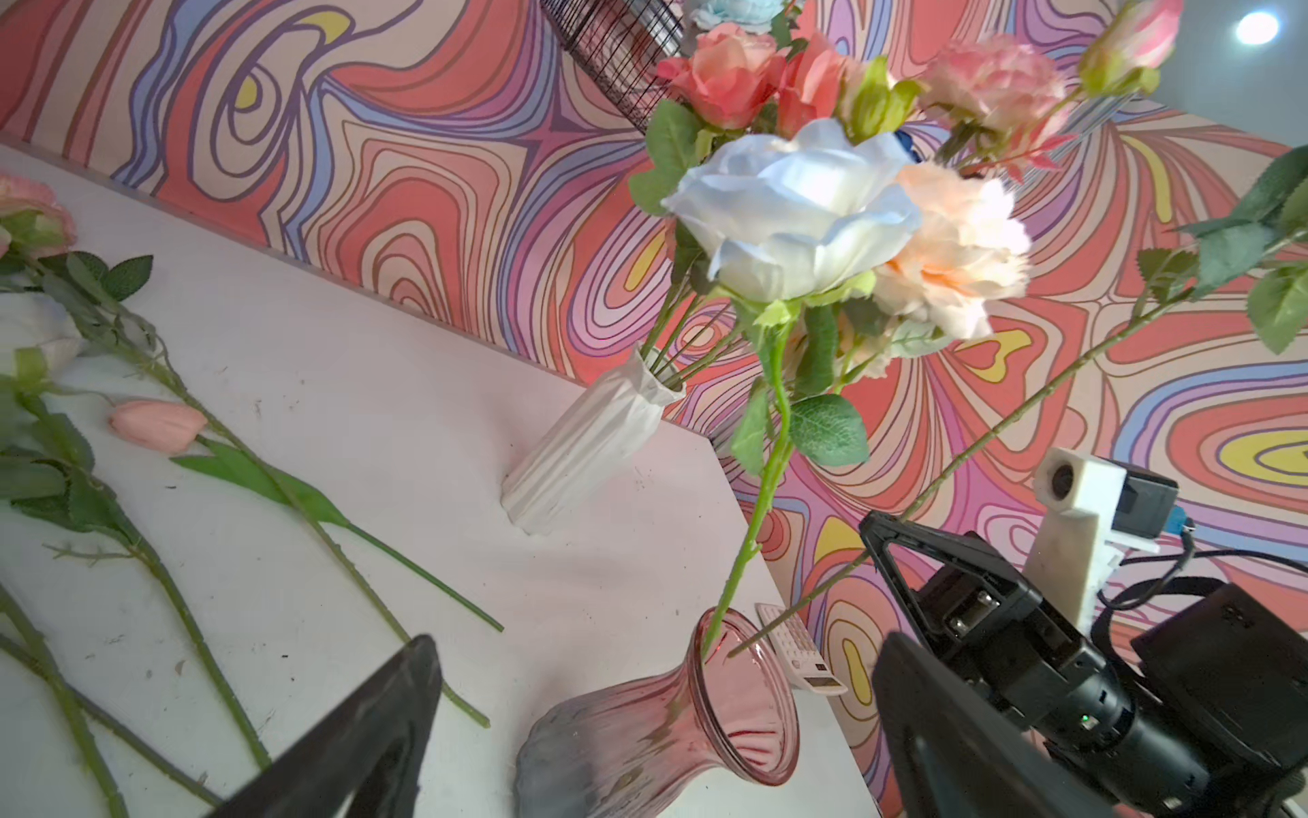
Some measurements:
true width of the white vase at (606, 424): 7.8 cm.
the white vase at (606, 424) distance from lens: 45.4 cm.
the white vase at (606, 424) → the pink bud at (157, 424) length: 33.0 cm.
